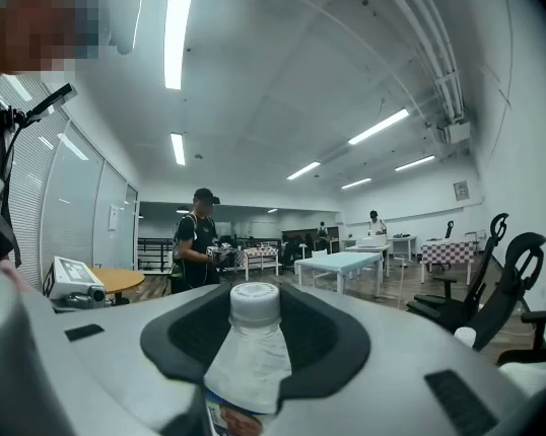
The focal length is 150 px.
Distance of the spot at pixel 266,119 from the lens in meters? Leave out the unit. 3.14
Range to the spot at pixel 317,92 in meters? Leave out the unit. 2.44
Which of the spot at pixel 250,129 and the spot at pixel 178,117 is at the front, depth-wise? spot at pixel 178,117
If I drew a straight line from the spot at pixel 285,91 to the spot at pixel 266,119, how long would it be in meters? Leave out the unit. 0.85
